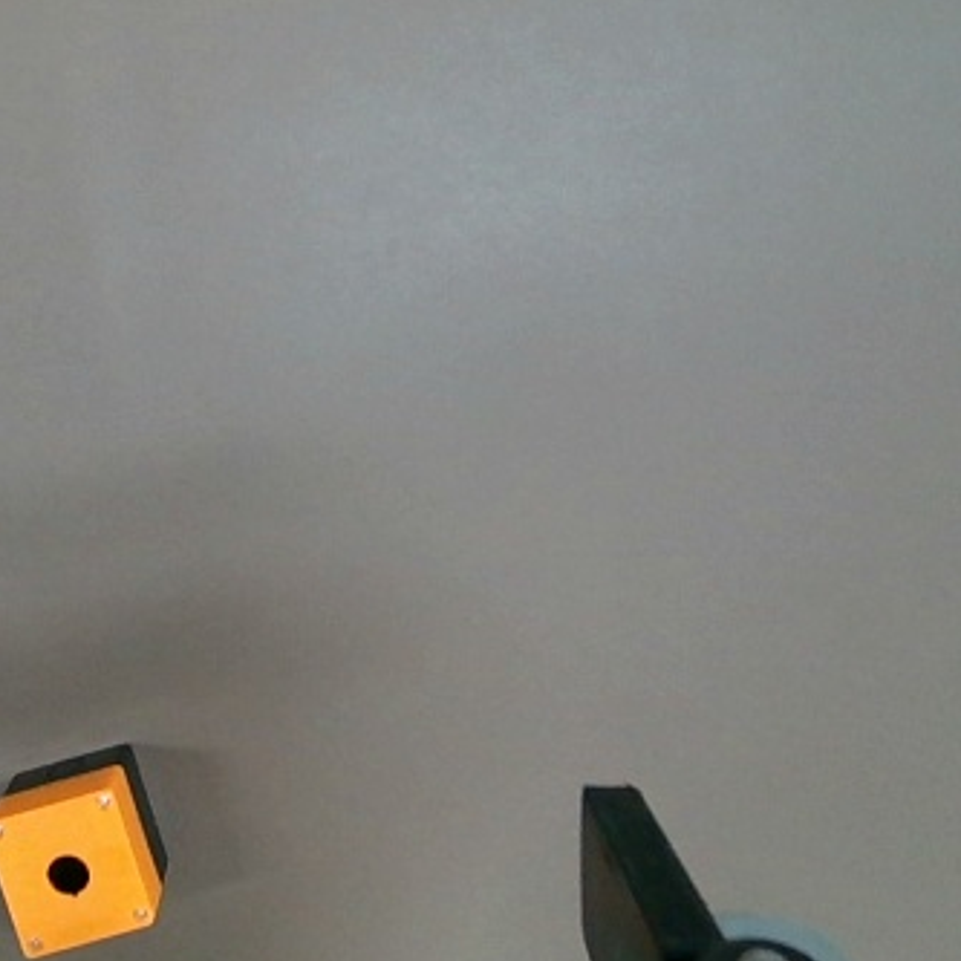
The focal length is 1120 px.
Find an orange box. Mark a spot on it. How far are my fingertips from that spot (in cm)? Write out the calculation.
Where the fingertips would meet: pixel (253, 806), depth ≈ 16.4 cm
Orange box: pixel (73, 835), depth ≈ 57.6 cm
Forward = object depth − fingertip depth = 57.6 − 16.4 = 41.2 cm
Right of the fingertips ≈ -12.1 cm
Down from the fingertips ≈ 16.6 cm
Distance = √(forward² + right² + down²) = √(41.2² + (-12.1)² + 16.6²) = 46.0 cm
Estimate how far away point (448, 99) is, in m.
0.602
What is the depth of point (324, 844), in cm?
64.1
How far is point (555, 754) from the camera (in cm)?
63.7
